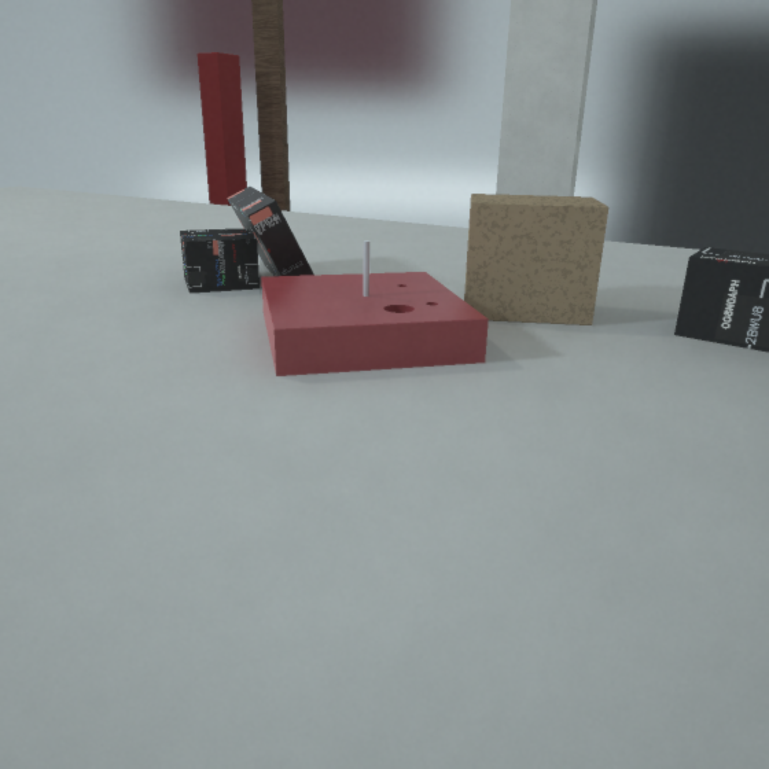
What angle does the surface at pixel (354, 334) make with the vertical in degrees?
0 degrees

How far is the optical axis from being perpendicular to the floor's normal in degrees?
22 degrees

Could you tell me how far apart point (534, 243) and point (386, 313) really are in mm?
143 millimetres

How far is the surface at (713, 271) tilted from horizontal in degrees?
90 degrees

